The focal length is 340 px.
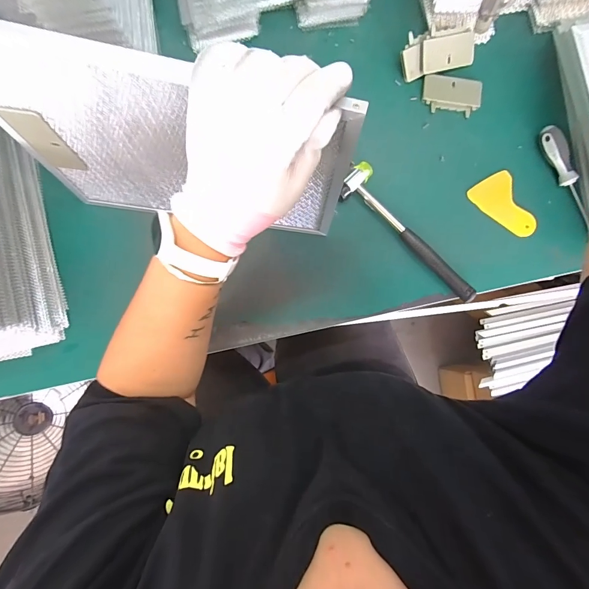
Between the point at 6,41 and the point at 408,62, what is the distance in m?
0.469

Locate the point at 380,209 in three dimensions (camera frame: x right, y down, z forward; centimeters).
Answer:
(12.2, -11.8, 47.9)

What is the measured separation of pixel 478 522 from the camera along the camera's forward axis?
184 millimetres

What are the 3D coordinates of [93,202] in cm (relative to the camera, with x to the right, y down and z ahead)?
(-27.6, -12.6, 48.0)

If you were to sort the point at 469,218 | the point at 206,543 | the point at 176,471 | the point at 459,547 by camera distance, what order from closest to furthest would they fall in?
the point at 459,547
the point at 206,543
the point at 176,471
the point at 469,218

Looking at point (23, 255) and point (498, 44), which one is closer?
point (23, 255)

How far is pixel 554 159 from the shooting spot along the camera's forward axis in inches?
18.92

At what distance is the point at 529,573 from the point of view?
0.159m

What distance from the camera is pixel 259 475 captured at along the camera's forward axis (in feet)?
0.798

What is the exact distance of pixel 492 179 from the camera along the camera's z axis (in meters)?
0.493

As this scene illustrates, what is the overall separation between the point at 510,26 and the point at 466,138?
0.195m

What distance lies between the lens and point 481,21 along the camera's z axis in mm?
204

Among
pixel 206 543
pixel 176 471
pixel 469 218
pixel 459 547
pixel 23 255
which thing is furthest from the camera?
pixel 469 218

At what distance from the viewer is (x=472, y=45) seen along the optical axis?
0.503 meters

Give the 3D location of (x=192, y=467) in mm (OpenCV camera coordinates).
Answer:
(-80, 138, 267)

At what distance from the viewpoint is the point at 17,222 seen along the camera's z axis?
43.4 cm

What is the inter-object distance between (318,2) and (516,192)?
38.8 centimetres

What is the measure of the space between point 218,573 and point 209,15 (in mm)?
610

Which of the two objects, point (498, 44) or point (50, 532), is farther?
point (498, 44)

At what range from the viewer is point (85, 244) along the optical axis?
1.619 feet

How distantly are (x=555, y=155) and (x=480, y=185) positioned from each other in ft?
0.348

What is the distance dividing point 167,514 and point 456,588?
0.592 feet
